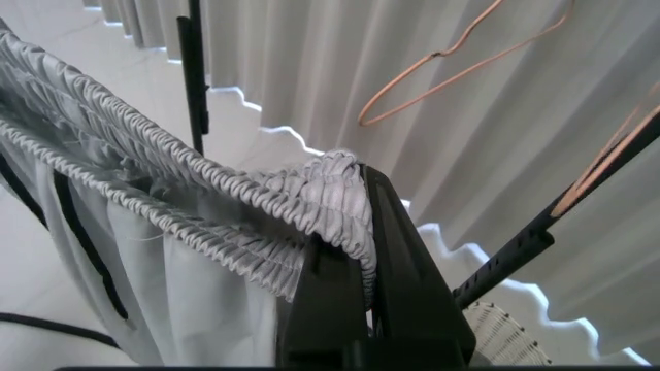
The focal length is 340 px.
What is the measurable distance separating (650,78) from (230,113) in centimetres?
150.0

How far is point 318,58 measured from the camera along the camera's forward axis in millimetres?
1290

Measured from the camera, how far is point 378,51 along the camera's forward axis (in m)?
1.108

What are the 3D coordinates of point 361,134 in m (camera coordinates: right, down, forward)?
(0.136, -0.204, 1.349)

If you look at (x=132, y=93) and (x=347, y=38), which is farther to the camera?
(x=132, y=93)

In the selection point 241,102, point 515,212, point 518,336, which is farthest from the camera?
point 241,102

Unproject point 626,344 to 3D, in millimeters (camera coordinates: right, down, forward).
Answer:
(998, 535, 1095)

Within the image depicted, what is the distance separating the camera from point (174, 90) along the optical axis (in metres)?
1.657

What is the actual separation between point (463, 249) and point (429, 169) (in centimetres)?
36.4

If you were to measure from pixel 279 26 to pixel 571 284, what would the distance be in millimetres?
1411

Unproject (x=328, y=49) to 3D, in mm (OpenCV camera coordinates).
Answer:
(2, -500, 1231)

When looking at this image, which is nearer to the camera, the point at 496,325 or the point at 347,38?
the point at 496,325

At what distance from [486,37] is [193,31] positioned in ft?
2.491

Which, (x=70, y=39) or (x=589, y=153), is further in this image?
(x=70, y=39)

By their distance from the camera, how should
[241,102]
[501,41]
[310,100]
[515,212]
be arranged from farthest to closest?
[241,102] > [310,100] > [515,212] > [501,41]

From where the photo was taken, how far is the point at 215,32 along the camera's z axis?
1.525 meters

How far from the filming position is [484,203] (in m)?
1.139

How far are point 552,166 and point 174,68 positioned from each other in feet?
5.815

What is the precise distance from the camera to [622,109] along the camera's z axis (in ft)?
2.675

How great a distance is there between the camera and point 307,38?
1.272 metres

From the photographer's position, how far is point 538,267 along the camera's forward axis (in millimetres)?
1183

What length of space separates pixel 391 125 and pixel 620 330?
103.9cm

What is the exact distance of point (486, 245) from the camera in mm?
1285
